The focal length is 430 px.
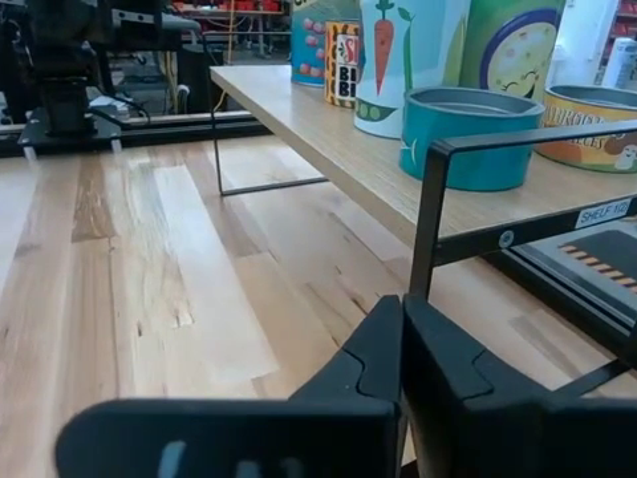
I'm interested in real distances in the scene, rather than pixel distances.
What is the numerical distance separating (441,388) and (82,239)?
0.454m

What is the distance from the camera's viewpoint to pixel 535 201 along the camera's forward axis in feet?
0.598

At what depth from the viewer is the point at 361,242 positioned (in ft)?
1.470

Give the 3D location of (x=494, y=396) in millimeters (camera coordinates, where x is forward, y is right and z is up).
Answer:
(58, 25, -22)

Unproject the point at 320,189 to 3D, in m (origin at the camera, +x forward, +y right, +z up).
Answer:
(0.566, 0.004, 0.064)

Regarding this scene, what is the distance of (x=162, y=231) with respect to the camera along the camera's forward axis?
466 mm

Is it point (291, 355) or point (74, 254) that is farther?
point (74, 254)

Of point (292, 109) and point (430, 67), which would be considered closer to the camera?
point (430, 67)

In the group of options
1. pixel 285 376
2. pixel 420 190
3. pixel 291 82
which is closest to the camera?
pixel 420 190

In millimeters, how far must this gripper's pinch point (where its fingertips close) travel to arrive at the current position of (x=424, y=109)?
109

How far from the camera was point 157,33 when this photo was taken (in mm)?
545

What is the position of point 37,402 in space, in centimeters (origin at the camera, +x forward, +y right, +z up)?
(27.5, -16.9, -9.9)

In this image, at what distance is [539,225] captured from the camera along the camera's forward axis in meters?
0.171

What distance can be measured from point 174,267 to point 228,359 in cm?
13.3

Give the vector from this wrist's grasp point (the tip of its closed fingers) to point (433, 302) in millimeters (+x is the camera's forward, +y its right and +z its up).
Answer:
(252, 77, -34)

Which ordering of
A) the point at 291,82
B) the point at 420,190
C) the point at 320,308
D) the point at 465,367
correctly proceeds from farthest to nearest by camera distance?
1. the point at 291,82
2. the point at 320,308
3. the point at 420,190
4. the point at 465,367

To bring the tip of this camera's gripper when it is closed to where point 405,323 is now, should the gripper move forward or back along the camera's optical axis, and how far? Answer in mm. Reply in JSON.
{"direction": "back", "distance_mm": 19}

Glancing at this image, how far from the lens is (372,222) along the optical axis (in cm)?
48.7

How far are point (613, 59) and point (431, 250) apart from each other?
12.021ft

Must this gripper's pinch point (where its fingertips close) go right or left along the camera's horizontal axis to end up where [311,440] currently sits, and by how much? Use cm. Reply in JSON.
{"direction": "left", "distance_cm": 2.2}

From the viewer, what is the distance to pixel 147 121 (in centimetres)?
75.7

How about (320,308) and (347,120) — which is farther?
(320,308)

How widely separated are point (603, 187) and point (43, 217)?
52.1 centimetres

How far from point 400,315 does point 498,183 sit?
0.408ft

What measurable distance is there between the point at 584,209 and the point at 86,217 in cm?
48.1

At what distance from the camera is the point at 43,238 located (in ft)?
1.477

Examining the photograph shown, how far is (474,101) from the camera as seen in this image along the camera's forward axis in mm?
218
